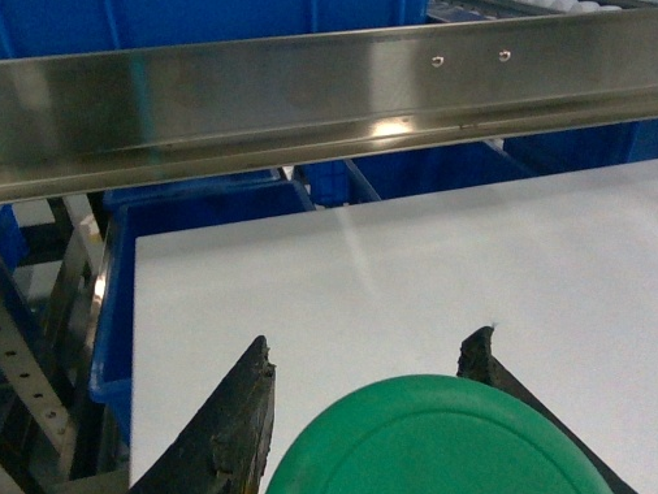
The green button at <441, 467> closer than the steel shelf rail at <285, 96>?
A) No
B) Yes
B)
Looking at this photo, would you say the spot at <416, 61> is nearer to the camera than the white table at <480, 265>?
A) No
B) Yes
B)
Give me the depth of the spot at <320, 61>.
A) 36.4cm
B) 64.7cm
A)
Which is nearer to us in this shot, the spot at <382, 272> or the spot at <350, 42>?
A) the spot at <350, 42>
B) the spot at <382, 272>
A)
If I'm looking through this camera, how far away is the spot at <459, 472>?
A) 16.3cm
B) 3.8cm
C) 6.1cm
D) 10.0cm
C)
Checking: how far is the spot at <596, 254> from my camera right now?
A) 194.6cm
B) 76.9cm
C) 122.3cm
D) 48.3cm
D)
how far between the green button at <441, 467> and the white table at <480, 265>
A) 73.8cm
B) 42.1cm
B)
